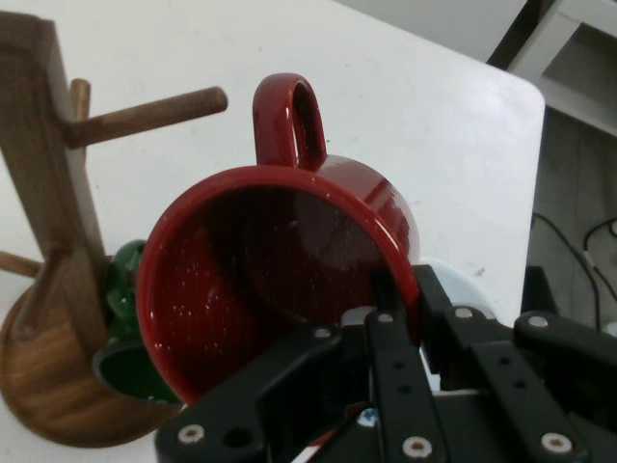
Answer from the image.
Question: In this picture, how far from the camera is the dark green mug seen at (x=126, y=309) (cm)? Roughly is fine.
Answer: Roughly 29 centimetres.

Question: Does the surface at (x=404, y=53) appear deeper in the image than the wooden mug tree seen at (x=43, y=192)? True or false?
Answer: True.

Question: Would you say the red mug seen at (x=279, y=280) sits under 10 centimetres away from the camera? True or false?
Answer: False.

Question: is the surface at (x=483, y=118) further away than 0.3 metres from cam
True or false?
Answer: True.

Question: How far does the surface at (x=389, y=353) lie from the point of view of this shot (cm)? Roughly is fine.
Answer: Roughly 13 centimetres.

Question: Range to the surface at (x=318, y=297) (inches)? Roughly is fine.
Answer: Roughly 10 inches.

